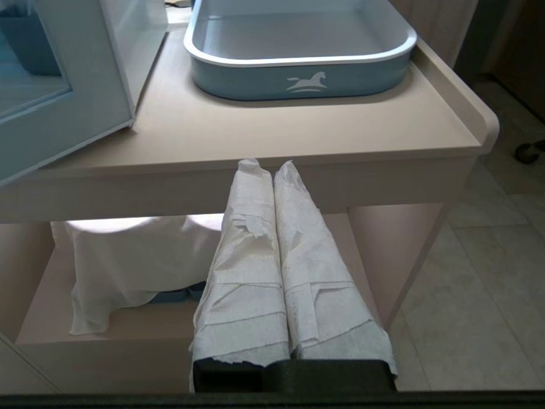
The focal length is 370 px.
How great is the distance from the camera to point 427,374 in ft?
3.815

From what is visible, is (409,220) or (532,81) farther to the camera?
(532,81)

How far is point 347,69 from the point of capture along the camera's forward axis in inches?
20.37

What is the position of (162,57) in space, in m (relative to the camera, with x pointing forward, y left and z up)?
(0.634, 0.193, 0.257)

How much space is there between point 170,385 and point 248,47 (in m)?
0.875

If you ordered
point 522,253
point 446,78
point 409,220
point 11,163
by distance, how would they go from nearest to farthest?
point 11,163 → point 446,78 → point 409,220 → point 522,253

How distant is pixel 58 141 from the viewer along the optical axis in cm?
42.1

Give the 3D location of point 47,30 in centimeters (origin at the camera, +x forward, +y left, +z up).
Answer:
(35.9, 23.0, 17.8)

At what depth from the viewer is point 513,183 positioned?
1736 mm

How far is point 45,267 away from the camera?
35.25 inches

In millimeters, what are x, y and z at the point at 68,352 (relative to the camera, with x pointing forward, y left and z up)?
(814, 472, -343)

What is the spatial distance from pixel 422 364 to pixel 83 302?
1006mm

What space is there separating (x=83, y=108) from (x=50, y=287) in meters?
0.632

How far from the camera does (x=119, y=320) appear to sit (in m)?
0.814

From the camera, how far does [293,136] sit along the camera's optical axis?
1.581ft

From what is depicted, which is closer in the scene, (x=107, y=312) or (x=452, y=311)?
(x=107, y=312)

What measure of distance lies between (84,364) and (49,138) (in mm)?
680

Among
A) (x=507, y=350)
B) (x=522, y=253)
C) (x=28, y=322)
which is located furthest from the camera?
(x=522, y=253)

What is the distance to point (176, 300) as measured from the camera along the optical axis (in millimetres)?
844

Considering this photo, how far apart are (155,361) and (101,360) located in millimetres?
128

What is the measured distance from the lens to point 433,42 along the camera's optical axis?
1.091 m

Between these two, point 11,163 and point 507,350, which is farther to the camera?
point 507,350

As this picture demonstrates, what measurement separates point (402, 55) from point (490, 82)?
2114 mm
